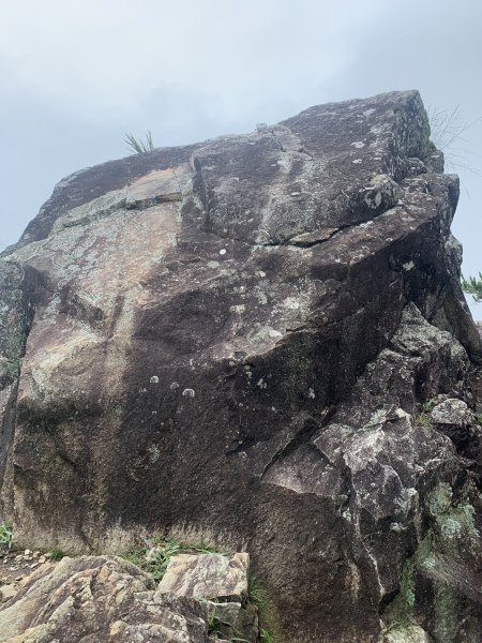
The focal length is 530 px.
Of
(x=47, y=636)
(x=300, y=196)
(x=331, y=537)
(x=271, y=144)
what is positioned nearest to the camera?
(x=47, y=636)

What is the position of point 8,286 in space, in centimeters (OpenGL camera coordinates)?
(-362, 54, -818)

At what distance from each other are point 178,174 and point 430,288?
4.60 meters

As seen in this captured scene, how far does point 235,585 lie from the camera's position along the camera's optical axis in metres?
4.42

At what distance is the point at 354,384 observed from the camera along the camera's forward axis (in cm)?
593

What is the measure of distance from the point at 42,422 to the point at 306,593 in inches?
127

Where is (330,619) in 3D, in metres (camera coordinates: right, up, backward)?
(0.79, -2.64, -4.66)

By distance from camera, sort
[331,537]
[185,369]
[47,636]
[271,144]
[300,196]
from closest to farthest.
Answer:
[47,636] < [331,537] < [185,369] < [300,196] < [271,144]

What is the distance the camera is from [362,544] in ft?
15.4

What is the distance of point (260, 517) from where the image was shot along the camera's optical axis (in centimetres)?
517

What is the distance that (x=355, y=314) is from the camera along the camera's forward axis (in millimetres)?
6047

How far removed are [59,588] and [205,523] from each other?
1.78 m

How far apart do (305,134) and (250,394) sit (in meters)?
5.32

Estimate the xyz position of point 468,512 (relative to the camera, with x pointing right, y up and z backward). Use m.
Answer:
(2.24, -1.88, -5.18)

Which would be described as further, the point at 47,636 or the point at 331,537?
the point at 331,537

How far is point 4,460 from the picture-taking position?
627 cm

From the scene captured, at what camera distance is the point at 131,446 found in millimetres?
5578

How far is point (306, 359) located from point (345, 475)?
1.29m

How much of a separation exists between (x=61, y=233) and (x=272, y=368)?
14.6ft

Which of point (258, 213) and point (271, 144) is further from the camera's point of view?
point (271, 144)

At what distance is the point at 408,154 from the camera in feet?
28.4

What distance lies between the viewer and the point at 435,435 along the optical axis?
17.8ft
